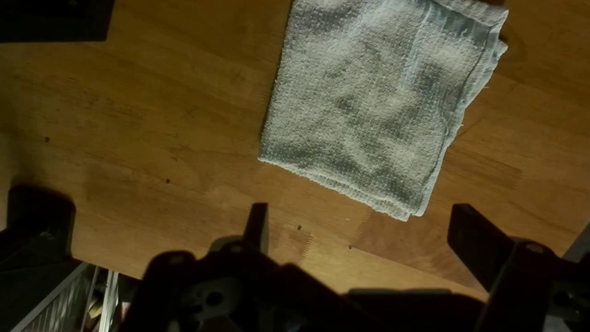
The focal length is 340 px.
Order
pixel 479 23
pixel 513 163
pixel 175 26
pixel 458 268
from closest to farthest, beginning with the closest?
pixel 479 23, pixel 175 26, pixel 513 163, pixel 458 268

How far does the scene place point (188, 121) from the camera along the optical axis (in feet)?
1.192

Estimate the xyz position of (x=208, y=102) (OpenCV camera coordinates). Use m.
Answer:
(-0.092, -0.069, 0.355)

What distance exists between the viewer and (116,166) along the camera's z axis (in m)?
0.389

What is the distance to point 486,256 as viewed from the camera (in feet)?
0.430

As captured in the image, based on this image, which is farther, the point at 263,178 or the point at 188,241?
the point at 188,241

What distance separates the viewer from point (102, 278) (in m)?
1.389

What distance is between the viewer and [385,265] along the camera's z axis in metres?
0.413

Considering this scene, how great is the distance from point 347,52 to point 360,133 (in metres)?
0.081

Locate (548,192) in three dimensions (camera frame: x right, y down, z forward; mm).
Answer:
(270, 26, 363)

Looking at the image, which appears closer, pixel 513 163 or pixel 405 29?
pixel 405 29

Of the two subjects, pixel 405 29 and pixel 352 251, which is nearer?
pixel 405 29

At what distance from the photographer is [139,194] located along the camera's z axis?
401 millimetres

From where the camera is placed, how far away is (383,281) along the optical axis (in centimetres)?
42.2

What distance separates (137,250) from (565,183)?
1.642 feet

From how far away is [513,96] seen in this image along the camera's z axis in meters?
0.329

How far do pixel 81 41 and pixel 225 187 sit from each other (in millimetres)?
207

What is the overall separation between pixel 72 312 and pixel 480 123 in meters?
1.617

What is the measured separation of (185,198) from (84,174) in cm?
12.0

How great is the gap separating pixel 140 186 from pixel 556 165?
455mm

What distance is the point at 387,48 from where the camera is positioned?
0.318 metres

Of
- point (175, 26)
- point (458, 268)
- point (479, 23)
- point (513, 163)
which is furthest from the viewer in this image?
point (458, 268)

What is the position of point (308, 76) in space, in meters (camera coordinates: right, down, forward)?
(0.012, -0.091, 0.334)
